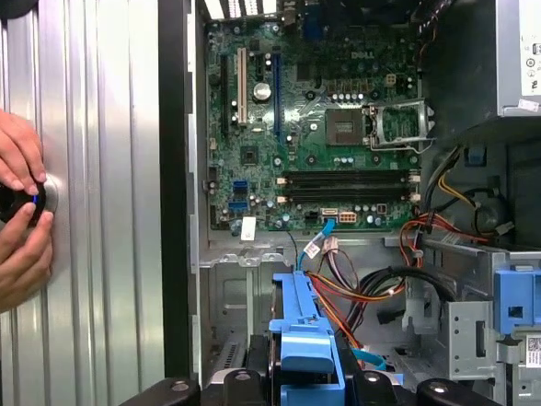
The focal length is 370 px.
**Question:** Which would the camera see as farther away: the point at (x=297, y=237) or the point at (x=496, y=122)?
**Answer:** point at (x=297, y=237)

**Question:** What is the depth separation between the point at (x=498, y=74) and the point at (x=338, y=166), the farther of the two (millimetres)?
**Answer:** 144

**Question:** Which lies at a shorter distance from the camera: the point at (x=395, y=309) or the point at (x=411, y=273)?
**Answer:** point at (x=411, y=273)

**Question:** Need depth of the point at (x=457, y=105) from the camera. Report lengths in millimetres.
**Answer:** 341

